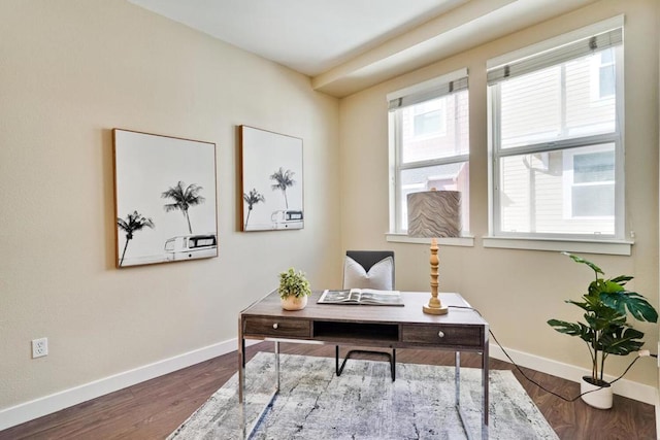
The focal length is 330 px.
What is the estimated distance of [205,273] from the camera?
113 inches

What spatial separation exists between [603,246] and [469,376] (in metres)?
1.32

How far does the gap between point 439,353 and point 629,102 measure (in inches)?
91.8

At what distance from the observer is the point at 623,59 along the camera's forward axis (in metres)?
2.19

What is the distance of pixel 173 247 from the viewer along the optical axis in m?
2.61

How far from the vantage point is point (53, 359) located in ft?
6.86

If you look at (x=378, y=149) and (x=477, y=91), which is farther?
(x=378, y=149)

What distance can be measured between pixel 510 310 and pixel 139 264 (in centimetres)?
297

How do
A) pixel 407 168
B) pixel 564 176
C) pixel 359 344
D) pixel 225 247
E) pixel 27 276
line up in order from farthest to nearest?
pixel 407 168 > pixel 225 247 > pixel 564 176 > pixel 27 276 > pixel 359 344

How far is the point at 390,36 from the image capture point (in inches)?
115

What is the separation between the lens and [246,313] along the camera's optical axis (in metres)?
1.79

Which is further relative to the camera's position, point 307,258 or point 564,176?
point 307,258

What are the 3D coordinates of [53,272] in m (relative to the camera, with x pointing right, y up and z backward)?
(-1.77, -0.34, -2.09)

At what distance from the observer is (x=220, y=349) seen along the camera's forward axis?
9.68 feet

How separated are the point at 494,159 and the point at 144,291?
10.1ft

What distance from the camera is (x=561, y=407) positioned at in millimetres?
2057

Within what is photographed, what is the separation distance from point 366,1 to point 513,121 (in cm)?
153

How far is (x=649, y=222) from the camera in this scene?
2096mm

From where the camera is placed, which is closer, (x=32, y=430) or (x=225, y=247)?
(x=32, y=430)

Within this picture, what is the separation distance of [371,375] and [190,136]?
2.42 m

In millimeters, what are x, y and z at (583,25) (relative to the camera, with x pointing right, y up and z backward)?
(1807, 1391, -2332)

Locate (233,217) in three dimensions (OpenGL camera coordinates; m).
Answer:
(-0.90, 0.02, -3.04)

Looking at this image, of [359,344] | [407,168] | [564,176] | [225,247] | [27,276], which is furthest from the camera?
[407,168]
